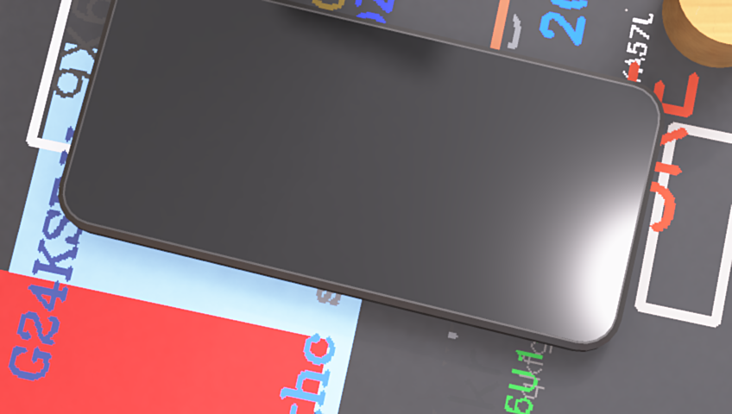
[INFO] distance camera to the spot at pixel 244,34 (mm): 402
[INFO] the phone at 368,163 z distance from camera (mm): 396
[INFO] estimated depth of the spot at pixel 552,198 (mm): 393
